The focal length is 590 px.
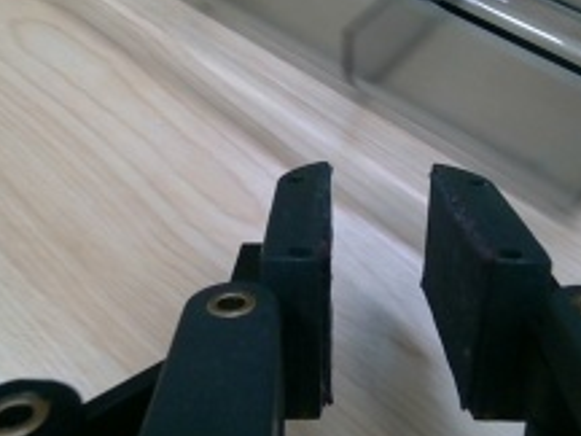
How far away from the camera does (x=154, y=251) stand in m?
0.132

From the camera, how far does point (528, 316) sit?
0.072 meters

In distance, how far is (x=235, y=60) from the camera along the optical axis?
6.38 inches

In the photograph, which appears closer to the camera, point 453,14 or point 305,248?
point 305,248

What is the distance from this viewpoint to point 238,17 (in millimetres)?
171

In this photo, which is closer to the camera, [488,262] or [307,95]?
[488,262]

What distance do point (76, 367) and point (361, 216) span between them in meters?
0.067

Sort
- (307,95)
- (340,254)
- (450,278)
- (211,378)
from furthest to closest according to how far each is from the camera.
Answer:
(307,95), (340,254), (450,278), (211,378)

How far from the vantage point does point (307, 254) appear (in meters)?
0.073

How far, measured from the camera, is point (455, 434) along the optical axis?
108 millimetres

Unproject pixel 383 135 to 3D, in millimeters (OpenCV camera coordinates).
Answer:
(23, -21, 145)

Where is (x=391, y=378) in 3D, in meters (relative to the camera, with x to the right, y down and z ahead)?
(0.020, 0.031, 0.114)

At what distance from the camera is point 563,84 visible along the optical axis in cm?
15.0

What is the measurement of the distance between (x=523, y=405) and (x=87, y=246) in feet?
0.320

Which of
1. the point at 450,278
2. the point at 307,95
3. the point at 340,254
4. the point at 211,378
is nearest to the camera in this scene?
the point at 211,378

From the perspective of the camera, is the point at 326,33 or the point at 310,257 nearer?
the point at 310,257

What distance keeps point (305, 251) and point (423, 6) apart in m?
0.122

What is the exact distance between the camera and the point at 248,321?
2.65 inches

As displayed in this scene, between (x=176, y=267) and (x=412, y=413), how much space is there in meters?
0.058

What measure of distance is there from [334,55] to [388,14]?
23mm

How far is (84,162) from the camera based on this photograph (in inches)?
5.77

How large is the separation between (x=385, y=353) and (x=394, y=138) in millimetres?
55

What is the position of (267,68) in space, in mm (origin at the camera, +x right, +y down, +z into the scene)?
(-6, -41, 160)
